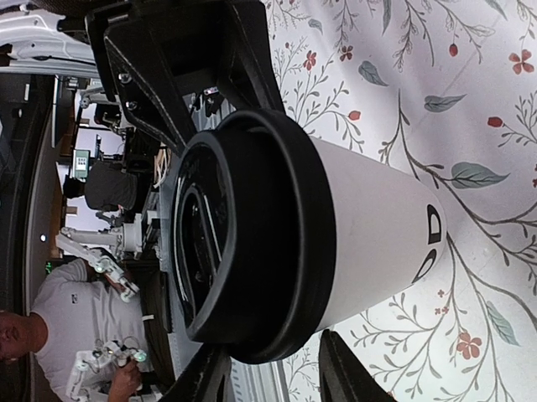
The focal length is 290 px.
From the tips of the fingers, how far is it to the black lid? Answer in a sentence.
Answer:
From the end effector fingertips to the black lid it is 5 cm.
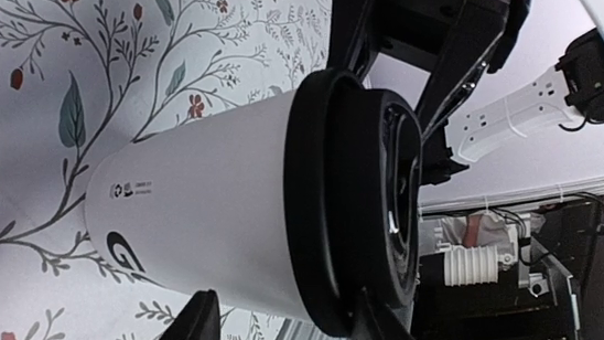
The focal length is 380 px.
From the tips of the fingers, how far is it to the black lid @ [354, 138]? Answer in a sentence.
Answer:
From the end effector fingertips to the black lid @ [354, 138] it is 5 cm.
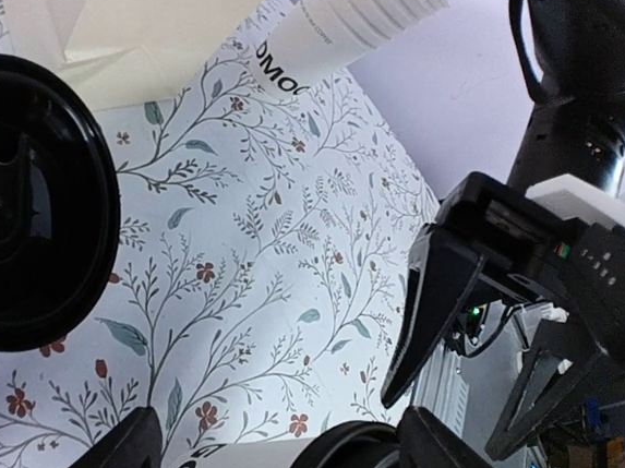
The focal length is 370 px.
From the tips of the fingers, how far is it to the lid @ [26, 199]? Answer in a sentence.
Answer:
From the end effector fingertips to the lid @ [26, 199] it is 11 cm.
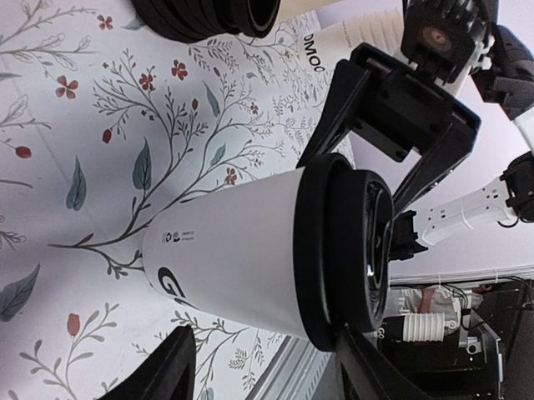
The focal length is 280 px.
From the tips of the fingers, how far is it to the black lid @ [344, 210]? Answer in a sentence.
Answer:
From the end effector fingertips to the black lid @ [344, 210] it is 5 cm.
